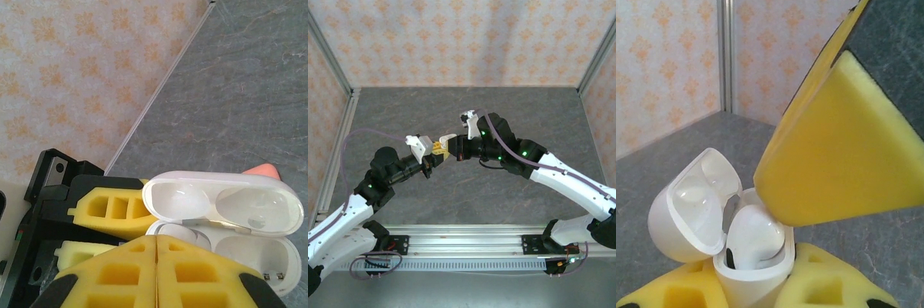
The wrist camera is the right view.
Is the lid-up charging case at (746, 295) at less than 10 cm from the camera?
yes
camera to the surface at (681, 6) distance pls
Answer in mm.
~707 mm
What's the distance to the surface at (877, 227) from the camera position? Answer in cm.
~51.7 cm
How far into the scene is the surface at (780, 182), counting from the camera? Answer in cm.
~6.5 cm
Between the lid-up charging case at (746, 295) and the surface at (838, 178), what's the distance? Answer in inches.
~1.4 in
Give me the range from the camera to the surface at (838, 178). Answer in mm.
~61 mm
